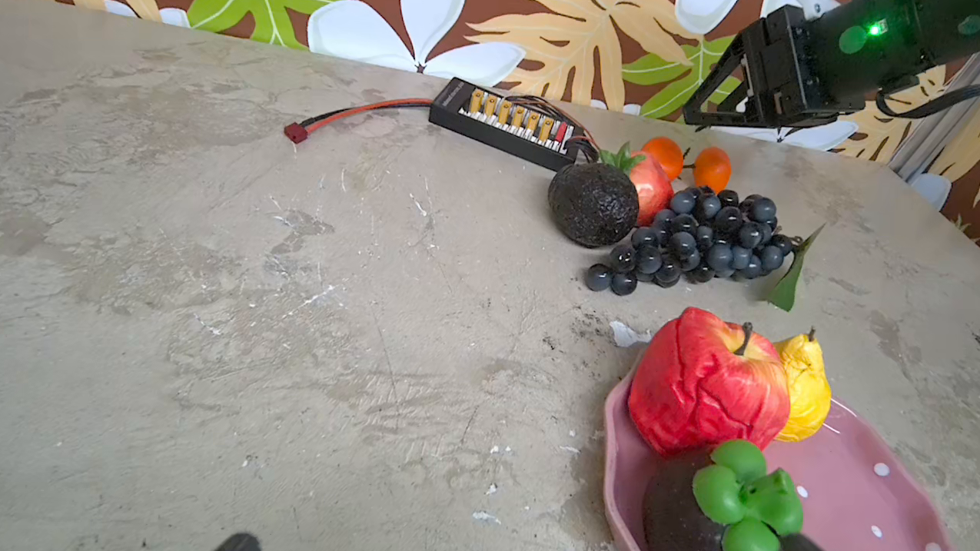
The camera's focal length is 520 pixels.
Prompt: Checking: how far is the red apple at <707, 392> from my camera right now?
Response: Approximately 23.7cm.

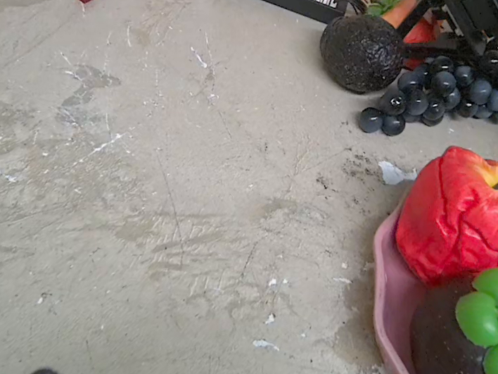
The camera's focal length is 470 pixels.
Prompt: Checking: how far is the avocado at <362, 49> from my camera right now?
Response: Approximately 36.0cm.

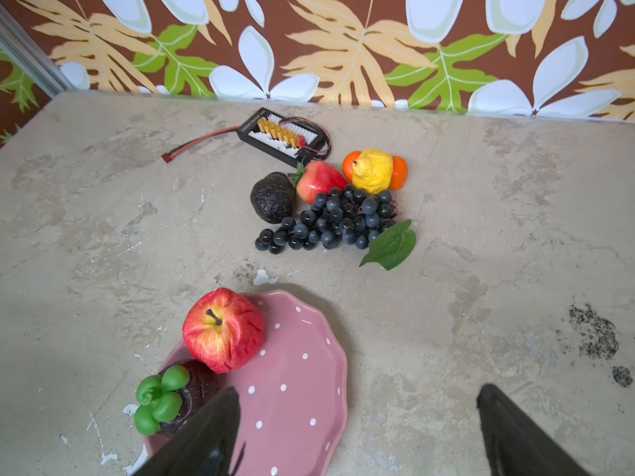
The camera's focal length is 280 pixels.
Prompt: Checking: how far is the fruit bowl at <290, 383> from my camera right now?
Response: Approximately 28.4cm.

